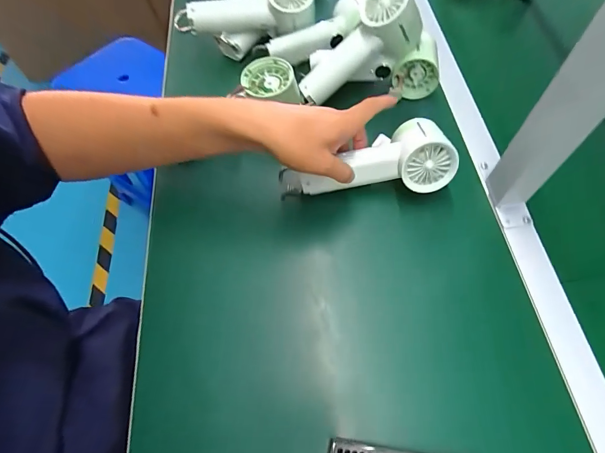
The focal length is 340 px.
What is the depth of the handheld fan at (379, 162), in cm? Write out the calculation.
Endpoints: (279, 172), (458, 169)
True size ≈ 20.8 cm
Apparent size = √((458 - 279)² + (172 - 169)²) = 179 px
Distance = focal length · true size / apparent size = 340 · 20.8 / 179 = 39.5 cm
